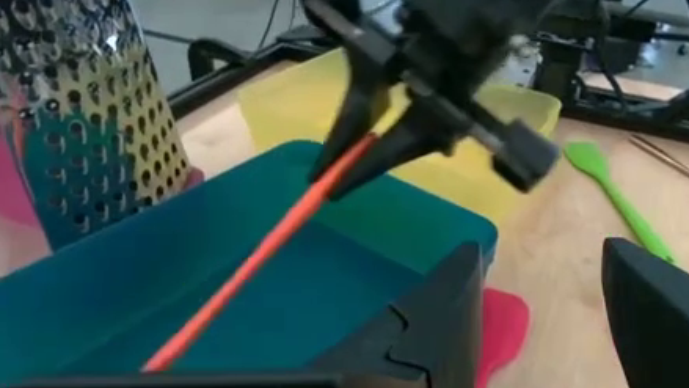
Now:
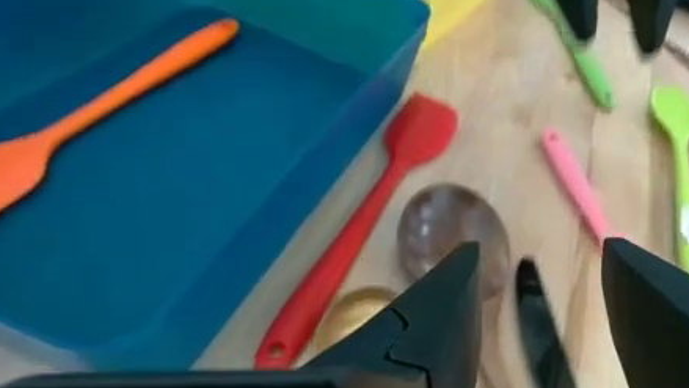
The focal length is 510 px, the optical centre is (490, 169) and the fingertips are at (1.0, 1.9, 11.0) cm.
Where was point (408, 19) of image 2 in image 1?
[479, 237]
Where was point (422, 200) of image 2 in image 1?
out of view
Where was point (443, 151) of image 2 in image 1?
[520, 350]
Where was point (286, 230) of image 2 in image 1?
out of view
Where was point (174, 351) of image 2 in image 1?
out of view
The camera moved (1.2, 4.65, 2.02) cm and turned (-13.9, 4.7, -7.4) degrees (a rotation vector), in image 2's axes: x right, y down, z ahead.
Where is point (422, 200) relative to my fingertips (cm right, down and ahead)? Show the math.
Same point in image 1: out of view, so can't triangulate
Depth ≈ 26.9 cm
Right of the camera = (x - centre x) × depth / focal length = (422 - 490) × 26.9 / 510 = -3.6 cm
Down from the camera = (y - centre y) × depth / focal length = (200 - 169) × 26.9 / 510 = 1.6 cm
From the fingertips = (right, down, depth) - fingertips = (-3.6, 1.6, 26.9) - (1.0, 1.9, 11.0) = (-4.6, -0.3, 15.9) cm
Between the fingers? no
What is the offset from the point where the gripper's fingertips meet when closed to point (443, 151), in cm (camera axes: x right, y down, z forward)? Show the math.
Same point in image 1: (520, 350)
Lens distortion: small
With the camera's turn undone = (520, 350) rotated by (13.9, -4.7, 7.4) degrees = (463, 219)
Disparity in y = 219 - 151 = 68 px
Pixels from centre = 219 - 169 = 50 px
Depth = (focal length × move down - pixels from centre × move ahead) / disparity = (510 × 4.65 - 50 × 2.02) / 68 = (2371.5 - 101) / 68 = 2270.5 / 68 = 33.4 cm
Right of the camera = (x - centre x) × depth / focal length = (443 - 490) × 33.4 / 510 = -3.1 cm
Down from the camera = (y - centre y) × depth / focal length = (151 - 169) × 33.4 / 510 = -1.2 cm
From the fingertips = (right, down, depth) - fingertips = (-3.1, -1.2, 33.4) - (1.0, 1.9, 11.0) = (-4.1, -3.1, 22.4) cm
Between the fingers? no
